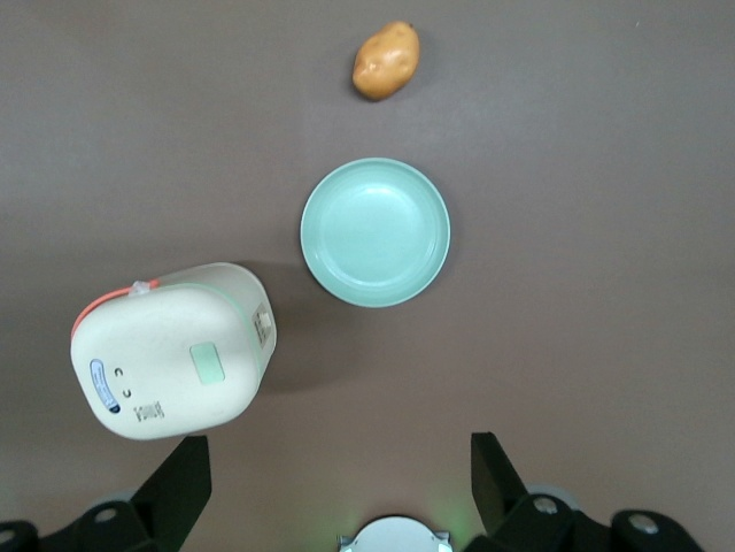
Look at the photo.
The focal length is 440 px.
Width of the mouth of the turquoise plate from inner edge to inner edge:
18.6 cm
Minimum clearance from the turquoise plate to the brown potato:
7.0 cm
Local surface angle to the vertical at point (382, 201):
89°
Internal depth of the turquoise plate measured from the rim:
1.6 cm
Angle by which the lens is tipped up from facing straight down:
14°
